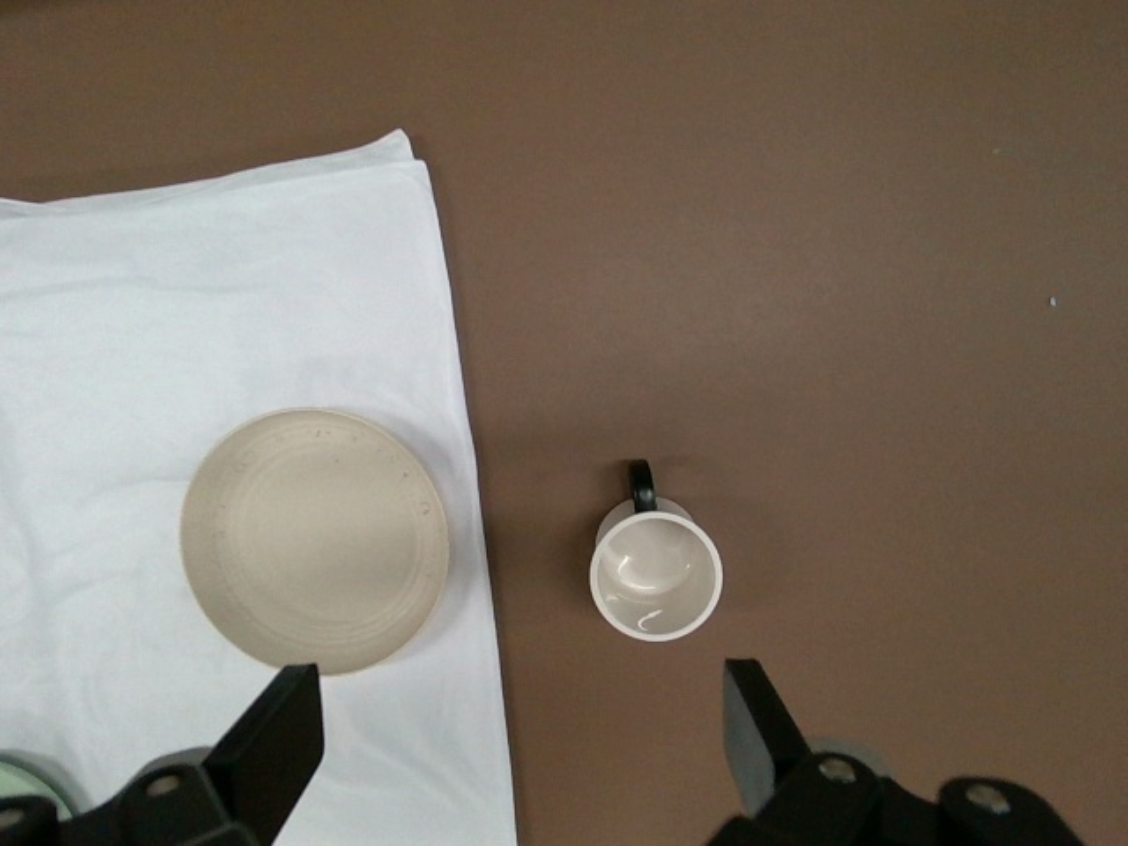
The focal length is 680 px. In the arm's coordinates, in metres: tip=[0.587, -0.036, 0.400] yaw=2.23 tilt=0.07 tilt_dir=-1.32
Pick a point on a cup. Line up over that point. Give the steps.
Cup: pixel (656, 564)
Where the gripper would land: (583, 454)
Offset right in the image ≈ 0.060 m
Offset up in the image ≈ -0.092 m
Image right, in the arm's axes = (cos(yaw), sin(yaw)) = (cos(2.23), sin(2.23)) = (-0.612, 0.790)
Image up, in the arm's axes = (-sin(yaw), cos(yaw)) = (-0.790, -0.612)
Move = offset right × image right + offset up × image up = 0.060 × (-0.612, 0.790) + (-0.092) × (-0.790, -0.612) = (0.036, 0.104) m
Goal = tip + move = (0.587, -0.036) + (0.036, 0.104) = (0.623, 0.068) m
Distance to move = √(0.036² + 0.104²) = 0.110 m
Lined up before moving (within 0.02 m)? 0.110 ≥ 0.02, so no
